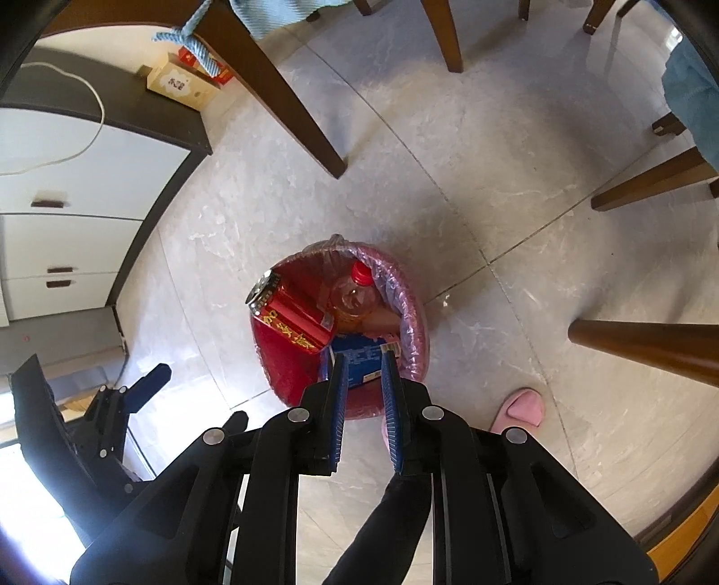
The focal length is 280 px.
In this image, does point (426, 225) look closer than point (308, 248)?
No

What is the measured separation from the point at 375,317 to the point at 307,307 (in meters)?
0.108

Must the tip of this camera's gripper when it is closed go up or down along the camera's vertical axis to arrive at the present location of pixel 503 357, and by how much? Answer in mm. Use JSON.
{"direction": "down", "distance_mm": 86}

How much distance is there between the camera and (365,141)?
1.702ft

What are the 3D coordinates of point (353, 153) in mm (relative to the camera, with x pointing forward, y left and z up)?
(530, 20, 296)

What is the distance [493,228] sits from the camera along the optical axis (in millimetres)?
457

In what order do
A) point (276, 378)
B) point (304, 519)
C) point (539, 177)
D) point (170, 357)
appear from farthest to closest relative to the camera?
point (170, 357) → point (304, 519) → point (539, 177) → point (276, 378)

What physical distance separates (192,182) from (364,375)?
78.6 cm

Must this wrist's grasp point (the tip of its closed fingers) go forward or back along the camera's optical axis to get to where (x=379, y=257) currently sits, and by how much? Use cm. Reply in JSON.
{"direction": "forward", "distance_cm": 16.0}

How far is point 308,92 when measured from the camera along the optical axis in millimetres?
550

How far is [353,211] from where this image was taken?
54.1 centimetres

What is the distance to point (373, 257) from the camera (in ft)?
0.952

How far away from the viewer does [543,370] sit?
44.3 cm

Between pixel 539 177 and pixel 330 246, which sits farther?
pixel 539 177

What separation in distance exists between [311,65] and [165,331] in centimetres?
97.7

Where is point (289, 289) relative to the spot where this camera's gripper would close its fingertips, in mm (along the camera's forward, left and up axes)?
(190, 88, 42)

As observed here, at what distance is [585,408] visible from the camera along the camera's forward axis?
16.16 inches

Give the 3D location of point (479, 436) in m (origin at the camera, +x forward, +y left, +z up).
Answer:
(0.072, -0.036, -0.044)

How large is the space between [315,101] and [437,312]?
0.569 metres

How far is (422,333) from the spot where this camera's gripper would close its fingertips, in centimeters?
16.9

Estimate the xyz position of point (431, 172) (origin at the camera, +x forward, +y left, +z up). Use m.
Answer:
(0.483, -0.132, 0.233)

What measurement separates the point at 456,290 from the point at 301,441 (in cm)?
46.2

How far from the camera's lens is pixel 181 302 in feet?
2.450

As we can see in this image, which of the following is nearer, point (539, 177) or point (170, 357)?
point (539, 177)

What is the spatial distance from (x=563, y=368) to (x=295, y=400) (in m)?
0.500

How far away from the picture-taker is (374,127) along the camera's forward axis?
0.510 m

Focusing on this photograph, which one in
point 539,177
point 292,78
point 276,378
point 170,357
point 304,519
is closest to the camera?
point 276,378
